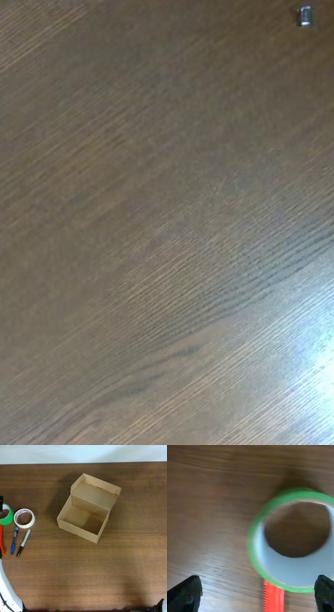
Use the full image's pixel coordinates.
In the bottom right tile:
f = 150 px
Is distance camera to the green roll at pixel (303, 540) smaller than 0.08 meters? No
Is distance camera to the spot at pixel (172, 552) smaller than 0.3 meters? Yes
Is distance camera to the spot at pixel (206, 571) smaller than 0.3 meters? Yes
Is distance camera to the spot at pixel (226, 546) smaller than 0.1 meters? No
